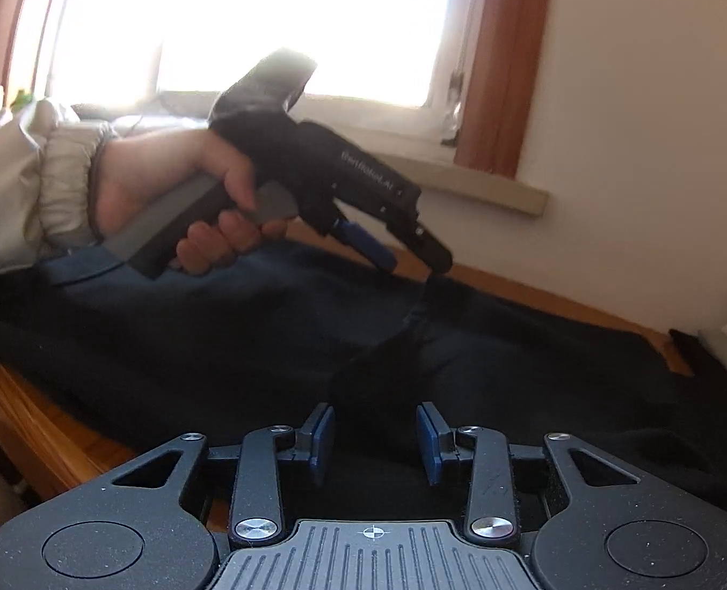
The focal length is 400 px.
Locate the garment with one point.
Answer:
[260,344]

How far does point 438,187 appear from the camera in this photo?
452mm

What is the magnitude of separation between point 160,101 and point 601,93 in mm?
874

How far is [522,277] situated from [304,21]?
58.1 cm

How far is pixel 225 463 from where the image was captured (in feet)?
0.265

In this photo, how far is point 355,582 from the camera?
43 mm

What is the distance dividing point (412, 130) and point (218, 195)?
41.0cm

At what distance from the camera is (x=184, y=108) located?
75.5 centimetres

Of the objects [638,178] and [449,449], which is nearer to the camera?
[449,449]

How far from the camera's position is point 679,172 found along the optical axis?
0.330 meters

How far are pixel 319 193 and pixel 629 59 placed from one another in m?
0.391

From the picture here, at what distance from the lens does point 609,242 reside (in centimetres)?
39.2

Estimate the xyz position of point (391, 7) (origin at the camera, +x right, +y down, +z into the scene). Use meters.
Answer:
(0.042, -0.479, 0.544)

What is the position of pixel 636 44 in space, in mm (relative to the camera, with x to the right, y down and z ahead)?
(302, -289, 308)

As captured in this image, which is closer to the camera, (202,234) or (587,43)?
(202,234)

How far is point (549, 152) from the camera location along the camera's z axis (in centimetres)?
39.9

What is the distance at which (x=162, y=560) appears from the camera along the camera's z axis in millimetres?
44

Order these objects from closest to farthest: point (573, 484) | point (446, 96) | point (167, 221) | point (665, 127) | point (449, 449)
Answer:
point (573, 484) < point (449, 449) < point (167, 221) < point (665, 127) < point (446, 96)
